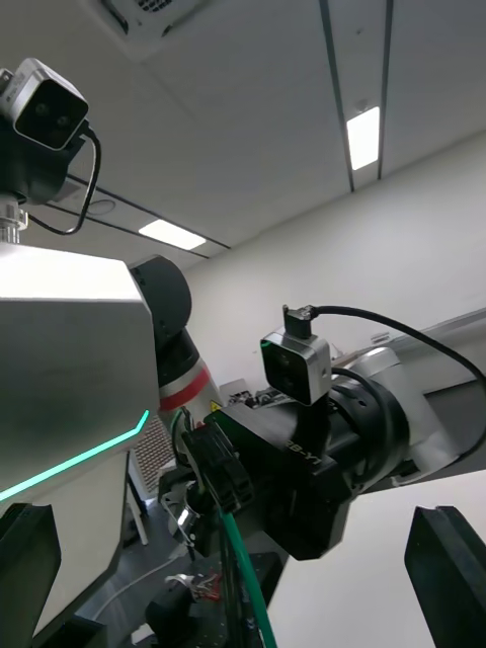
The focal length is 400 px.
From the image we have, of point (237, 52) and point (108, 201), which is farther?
point (108, 201)

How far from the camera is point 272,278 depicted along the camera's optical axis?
5530 mm

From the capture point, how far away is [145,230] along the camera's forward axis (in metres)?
4.522

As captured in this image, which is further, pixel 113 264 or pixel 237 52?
pixel 237 52

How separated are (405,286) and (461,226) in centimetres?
90.2

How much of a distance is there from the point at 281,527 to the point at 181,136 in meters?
3.223

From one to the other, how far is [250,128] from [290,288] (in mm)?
2552

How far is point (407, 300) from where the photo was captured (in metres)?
4.756

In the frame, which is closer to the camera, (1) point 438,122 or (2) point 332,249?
(1) point 438,122

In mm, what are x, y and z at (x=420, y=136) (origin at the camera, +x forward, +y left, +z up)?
(4159, -1933, 1996)

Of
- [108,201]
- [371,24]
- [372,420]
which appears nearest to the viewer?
[372,420]

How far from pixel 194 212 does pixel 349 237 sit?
204.7 cm

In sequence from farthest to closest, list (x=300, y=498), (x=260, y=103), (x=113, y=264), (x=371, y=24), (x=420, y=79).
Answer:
(x=420, y=79) → (x=260, y=103) → (x=371, y=24) → (x=113, y=264) → (x=300, y=498)

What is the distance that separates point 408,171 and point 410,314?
1.762 metres

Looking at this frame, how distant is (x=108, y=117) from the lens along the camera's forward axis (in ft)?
8.561

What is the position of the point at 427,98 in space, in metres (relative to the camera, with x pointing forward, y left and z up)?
(3.474, -1.680, 2.001)

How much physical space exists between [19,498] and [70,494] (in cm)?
5.2

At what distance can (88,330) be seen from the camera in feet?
0.897

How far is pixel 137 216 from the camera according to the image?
4.150 metres

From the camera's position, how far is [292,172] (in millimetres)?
4119

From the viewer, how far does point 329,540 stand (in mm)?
250

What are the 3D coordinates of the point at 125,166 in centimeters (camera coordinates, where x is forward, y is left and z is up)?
(322.0, 91.3, 129.0)

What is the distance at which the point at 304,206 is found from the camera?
511.2 cm
